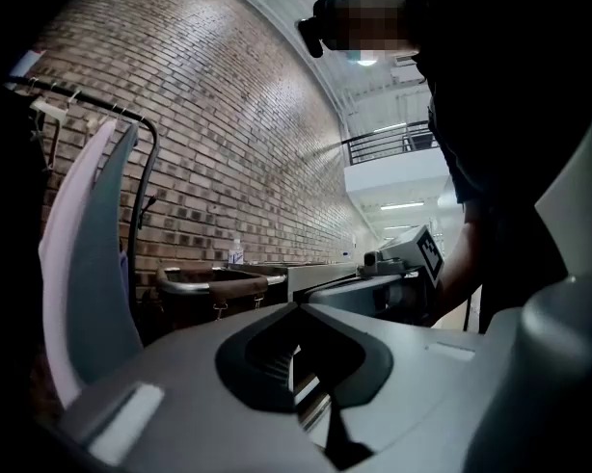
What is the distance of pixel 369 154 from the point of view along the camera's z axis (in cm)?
296.4

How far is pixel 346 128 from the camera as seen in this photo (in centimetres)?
366.4

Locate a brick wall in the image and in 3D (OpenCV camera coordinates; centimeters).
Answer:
[230,134], at (-42.3, -66.1, 78.1)

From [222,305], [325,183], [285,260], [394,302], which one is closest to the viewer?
[394,302]

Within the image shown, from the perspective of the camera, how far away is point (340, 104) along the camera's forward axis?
339.5 cm

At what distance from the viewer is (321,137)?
2120 millimetres

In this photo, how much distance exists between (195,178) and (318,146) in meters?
1.913

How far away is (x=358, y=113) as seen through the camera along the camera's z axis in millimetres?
3430

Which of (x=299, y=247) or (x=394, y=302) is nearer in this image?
(x=394, y=302)

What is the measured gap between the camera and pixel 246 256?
860 millimetres

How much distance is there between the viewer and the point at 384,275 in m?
0.175

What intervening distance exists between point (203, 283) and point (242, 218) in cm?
64.7

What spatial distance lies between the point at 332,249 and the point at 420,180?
2.248m

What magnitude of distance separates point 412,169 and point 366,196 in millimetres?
1139

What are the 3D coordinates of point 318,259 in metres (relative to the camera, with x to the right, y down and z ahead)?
(0.265, 0.272, 1.680)

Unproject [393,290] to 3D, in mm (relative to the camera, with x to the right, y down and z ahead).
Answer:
(111, 62, 142)

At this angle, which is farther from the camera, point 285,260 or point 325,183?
point 325,183

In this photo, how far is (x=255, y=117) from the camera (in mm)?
948
